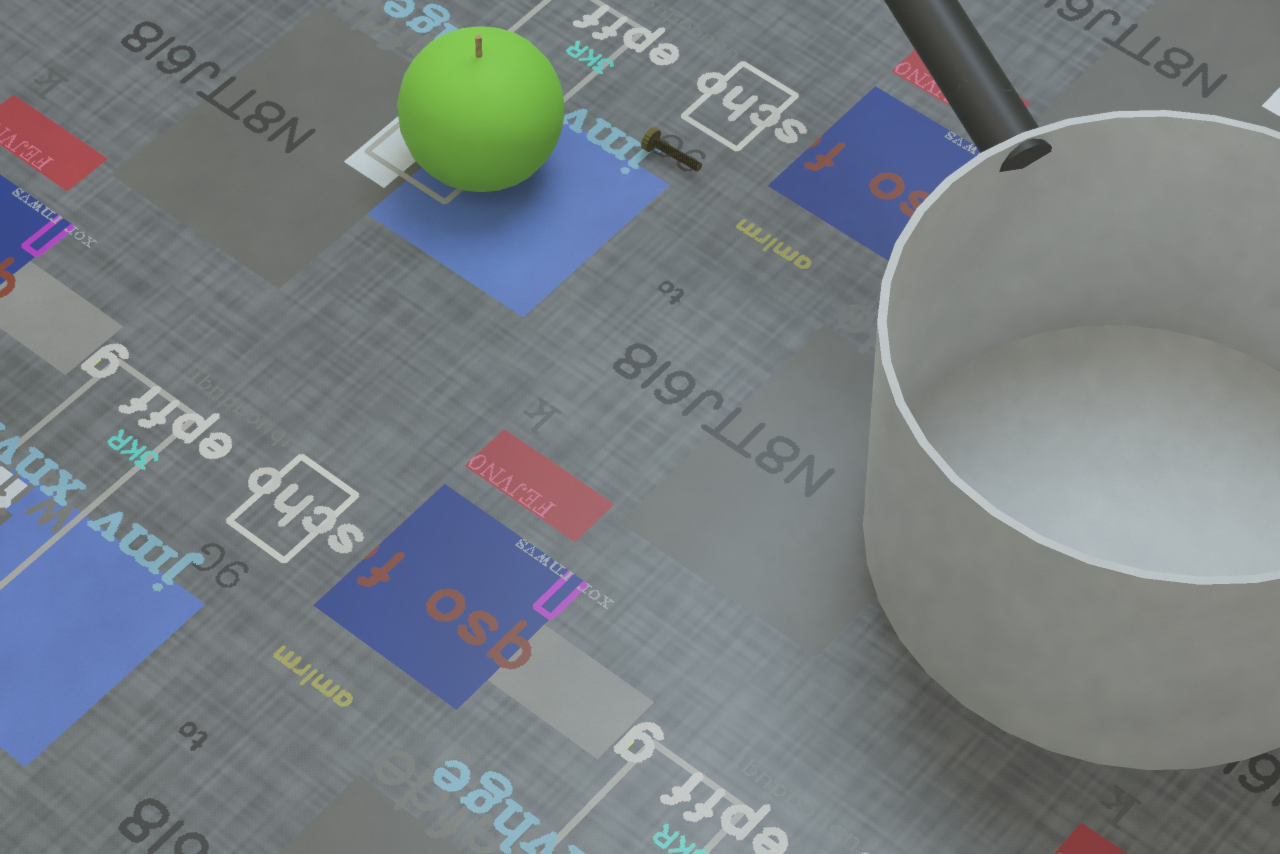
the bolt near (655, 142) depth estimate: 127 cm
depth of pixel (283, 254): 125 cm
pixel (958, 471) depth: 118 cm
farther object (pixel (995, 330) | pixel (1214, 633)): pixel (995, 330)
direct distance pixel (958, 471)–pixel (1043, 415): 4 cm
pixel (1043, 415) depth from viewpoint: 120 cm
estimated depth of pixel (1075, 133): 114 cm
